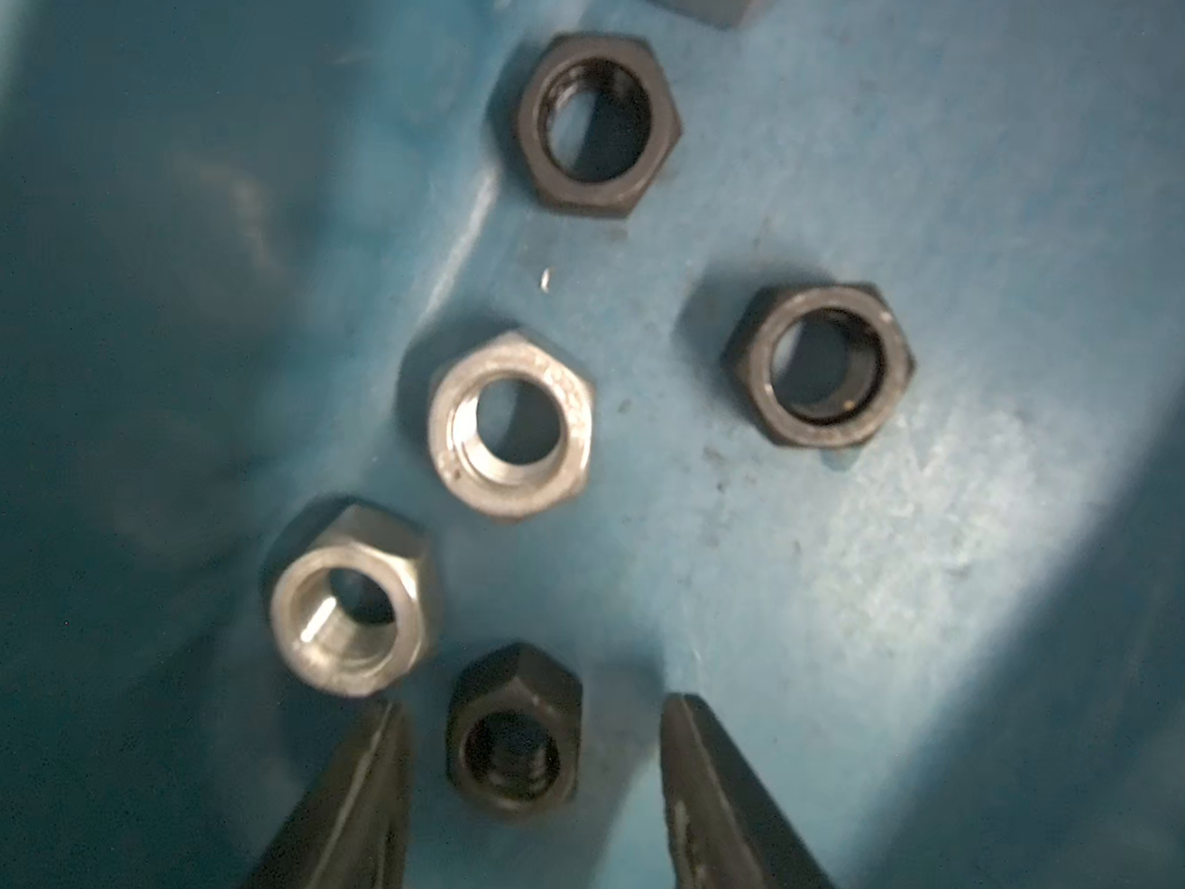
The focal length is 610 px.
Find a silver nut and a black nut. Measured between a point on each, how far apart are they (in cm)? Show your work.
Silver nut: at (503, 490), depth ~ 9.0 cm
Black nut: at (588, 61), depth ~ 8.0 cm
Offset across the image ~ 5.6 cm
Depth offset = 9.0 - 8.0 = 1.0 cm
Straight-line distance = sqrt(offset across the image**2 + depth offset**2) = sqrt(5.6**2 + 1.0**2) = 5.7 cm
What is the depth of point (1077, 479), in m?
0.088
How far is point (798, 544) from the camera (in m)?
0.092
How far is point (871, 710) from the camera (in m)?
0.095
